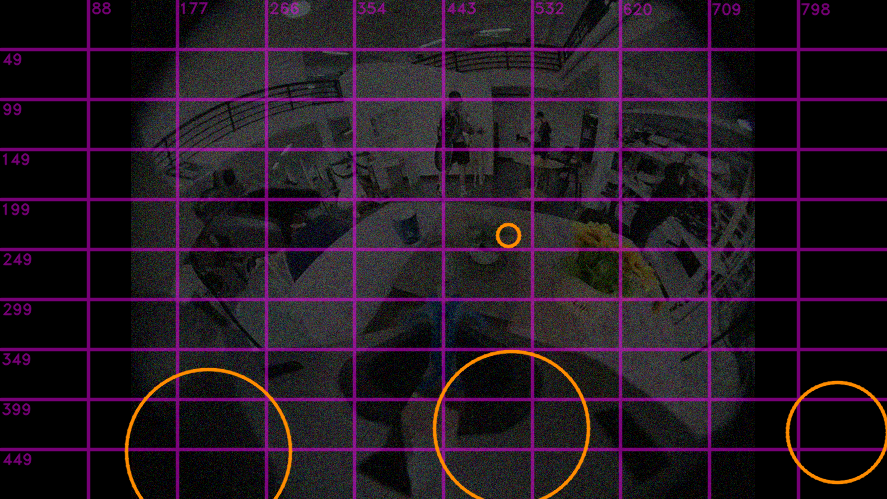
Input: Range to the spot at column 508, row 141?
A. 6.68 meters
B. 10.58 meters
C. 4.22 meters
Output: C. 4.22 meters
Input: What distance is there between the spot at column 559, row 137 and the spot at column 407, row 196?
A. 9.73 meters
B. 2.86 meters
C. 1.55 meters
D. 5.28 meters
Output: D. 5.28 meters
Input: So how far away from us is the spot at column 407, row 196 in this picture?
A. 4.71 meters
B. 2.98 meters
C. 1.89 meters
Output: B. 2.98 meters
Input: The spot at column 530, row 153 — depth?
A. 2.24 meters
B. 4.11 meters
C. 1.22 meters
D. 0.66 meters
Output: B. 4.11 meters
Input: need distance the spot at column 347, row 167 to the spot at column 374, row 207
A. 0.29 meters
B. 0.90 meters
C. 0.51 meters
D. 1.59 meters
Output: D. 1.59 meters
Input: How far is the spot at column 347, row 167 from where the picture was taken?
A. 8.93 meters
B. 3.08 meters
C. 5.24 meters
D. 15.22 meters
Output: B. 3.08 meters
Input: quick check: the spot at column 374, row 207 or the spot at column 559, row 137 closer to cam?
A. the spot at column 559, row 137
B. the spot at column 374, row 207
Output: B. the spot at column 374, row 207
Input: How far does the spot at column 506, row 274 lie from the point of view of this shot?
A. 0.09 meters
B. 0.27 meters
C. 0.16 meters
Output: B. 0.27 meters
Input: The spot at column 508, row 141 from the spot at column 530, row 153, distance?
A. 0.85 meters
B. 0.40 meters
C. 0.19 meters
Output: A. 0.85 meters
